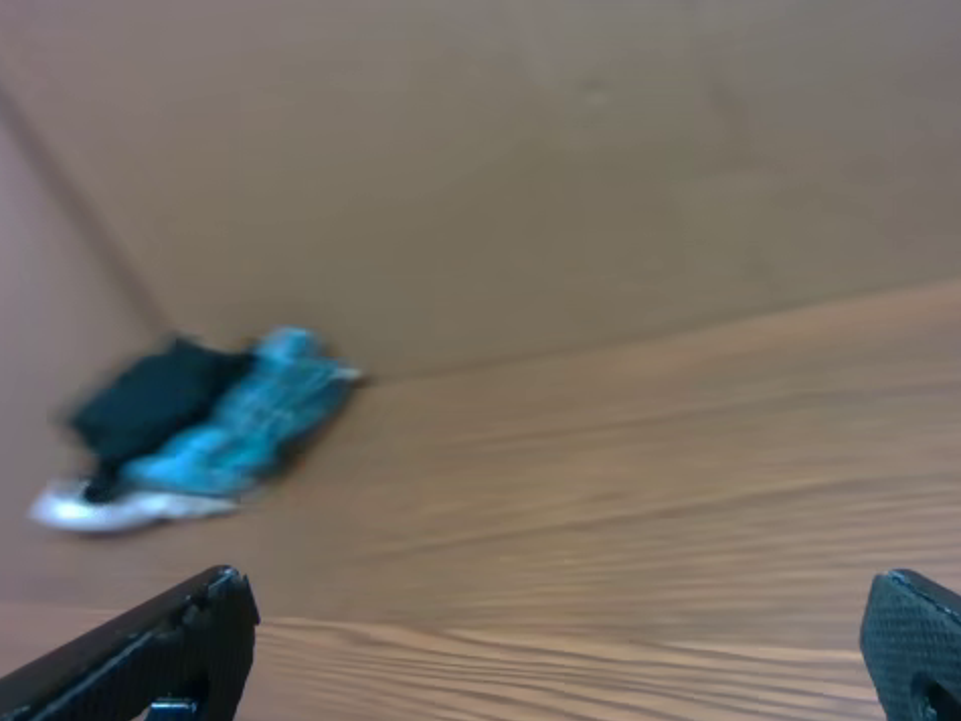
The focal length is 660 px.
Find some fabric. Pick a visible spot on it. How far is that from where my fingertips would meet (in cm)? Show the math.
Where the fingertips would meet: pixel (557, 603), depth ≈ 9.5 cm
Fabric: pixel (292, 391), depth ≈ 75.9 cm
Ahead = object depth - fingertip depth = 75.9 - 9.5 = 66.4 cm
Right of the fingertips ≈ -30.8 cm
Down from the fingertips ≈ 0.0 cm
Total distance = √(ahead² + right² + down²) = √(66.4² + (-30.8)² + 0.0²) = 73.2 cm
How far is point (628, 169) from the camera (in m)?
0.594
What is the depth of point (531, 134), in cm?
61.1
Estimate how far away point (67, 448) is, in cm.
88.7
